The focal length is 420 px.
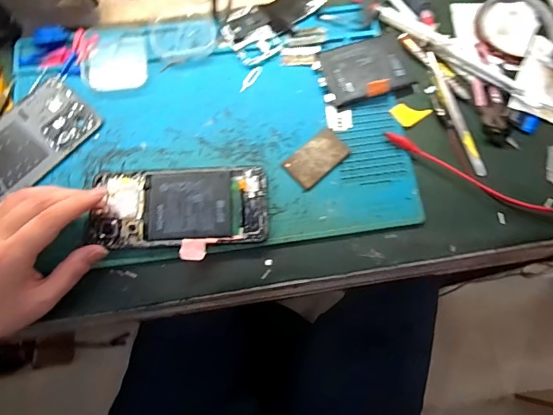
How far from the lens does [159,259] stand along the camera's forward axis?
0.373 metres

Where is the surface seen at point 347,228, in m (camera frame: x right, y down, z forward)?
(0.066, 0.019, 0.387)

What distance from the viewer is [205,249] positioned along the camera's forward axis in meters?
0.367

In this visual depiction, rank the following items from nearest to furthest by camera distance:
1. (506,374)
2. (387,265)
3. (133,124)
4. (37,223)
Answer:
(37,223) → (387,265) → (133,124) → (506,374)

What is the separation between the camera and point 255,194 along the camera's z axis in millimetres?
386

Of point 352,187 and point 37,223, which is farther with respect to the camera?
point 352,187

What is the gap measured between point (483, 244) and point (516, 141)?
0.372ft

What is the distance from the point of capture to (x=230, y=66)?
430 millimetres

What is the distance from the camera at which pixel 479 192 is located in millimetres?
389

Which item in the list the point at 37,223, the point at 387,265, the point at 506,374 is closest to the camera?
the point at 37,223

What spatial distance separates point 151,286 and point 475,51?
39.7 centimetres

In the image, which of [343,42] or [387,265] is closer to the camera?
[387,265]

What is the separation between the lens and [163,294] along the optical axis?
14.57 inches

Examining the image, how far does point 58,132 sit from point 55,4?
13.6 centimetres

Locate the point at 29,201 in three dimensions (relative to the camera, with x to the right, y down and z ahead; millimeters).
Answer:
(-192, -4, 327)

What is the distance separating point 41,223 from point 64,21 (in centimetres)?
24.3

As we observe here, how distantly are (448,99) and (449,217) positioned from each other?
12.4 cm

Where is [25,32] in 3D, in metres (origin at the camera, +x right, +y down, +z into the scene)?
(-0.259, -0.181, 0.434)

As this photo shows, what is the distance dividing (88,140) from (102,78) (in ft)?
0.220

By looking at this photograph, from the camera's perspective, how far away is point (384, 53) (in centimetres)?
42.8

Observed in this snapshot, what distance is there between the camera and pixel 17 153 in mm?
397

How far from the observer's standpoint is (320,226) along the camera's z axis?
38.6 cm

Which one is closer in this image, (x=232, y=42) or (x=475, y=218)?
(x=475, y=218)
